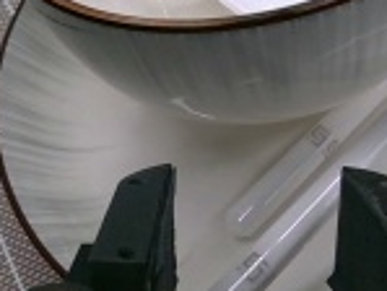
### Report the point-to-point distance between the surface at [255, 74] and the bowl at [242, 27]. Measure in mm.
It comes to 13 mm.

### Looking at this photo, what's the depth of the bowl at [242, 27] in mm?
94 mm.

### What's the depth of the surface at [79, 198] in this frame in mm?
Looks like 154 mm.

